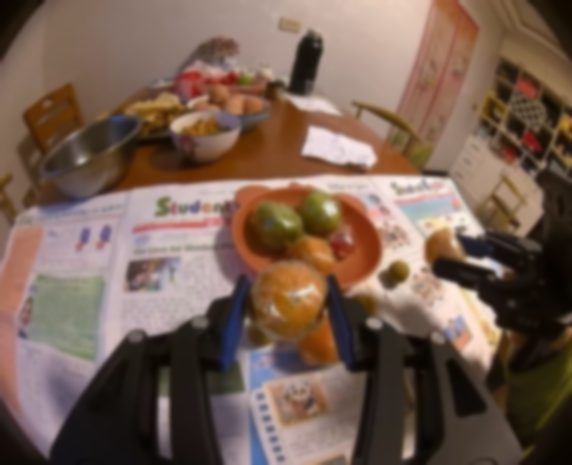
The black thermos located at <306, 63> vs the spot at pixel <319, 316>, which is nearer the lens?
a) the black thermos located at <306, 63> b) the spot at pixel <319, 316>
b
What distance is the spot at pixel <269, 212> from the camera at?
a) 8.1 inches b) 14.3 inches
a
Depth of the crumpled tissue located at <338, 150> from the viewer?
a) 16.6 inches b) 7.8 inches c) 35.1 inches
a
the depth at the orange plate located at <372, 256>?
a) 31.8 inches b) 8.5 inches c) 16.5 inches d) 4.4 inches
b
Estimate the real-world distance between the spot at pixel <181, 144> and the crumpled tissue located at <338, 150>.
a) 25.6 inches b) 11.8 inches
b
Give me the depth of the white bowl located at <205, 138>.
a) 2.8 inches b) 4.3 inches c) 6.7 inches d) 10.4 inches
d
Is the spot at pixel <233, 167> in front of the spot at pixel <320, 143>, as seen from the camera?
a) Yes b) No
a
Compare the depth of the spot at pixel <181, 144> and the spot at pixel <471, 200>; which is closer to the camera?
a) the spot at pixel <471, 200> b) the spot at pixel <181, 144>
b
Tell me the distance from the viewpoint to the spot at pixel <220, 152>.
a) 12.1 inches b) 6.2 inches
a
